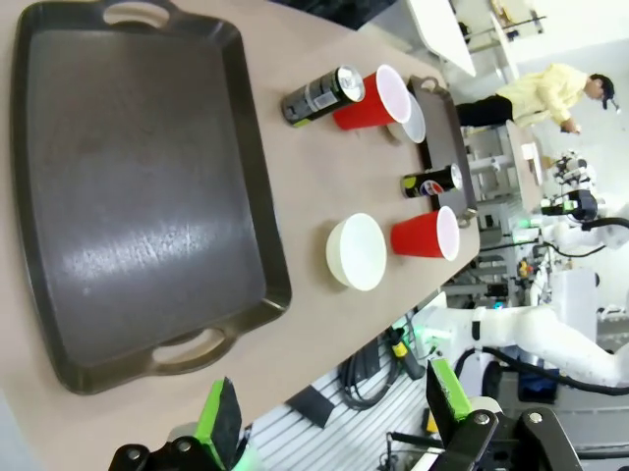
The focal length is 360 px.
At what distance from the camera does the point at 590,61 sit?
2.865 meters

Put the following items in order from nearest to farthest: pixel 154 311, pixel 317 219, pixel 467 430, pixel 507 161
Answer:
pixel 467 430 < pixel 154 311 < pixel 317 219 < pixel 507 161

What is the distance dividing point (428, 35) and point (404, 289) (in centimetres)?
103.1

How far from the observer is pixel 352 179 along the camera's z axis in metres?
0.625

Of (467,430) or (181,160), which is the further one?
(181,160)

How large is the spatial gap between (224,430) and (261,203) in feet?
1.175

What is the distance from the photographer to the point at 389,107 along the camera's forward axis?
537 millimetres

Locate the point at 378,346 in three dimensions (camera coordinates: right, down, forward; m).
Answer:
(0.188, 0.271, 0.892)

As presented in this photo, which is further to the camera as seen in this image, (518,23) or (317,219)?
(518,23)

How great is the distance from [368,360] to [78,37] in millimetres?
868

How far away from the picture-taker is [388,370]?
94.2 cm

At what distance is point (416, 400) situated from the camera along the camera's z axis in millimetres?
1041

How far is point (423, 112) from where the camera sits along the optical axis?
0.834 metres

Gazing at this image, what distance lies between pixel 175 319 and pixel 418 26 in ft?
4.218

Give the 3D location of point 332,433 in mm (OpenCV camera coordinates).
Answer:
(63, 469, 793)

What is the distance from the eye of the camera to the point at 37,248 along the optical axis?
26.0 centimetres

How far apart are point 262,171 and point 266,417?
0.484 m

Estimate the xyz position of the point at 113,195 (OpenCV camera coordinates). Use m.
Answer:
(-0.196, -0.048, 0.323)

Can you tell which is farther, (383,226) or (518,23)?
(518,23)

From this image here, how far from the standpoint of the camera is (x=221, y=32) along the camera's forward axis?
0.412 metres

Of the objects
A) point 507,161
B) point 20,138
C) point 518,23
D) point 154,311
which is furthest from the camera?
point 518,23

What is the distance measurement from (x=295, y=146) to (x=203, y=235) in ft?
0.713

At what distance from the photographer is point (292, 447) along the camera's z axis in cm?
70.3
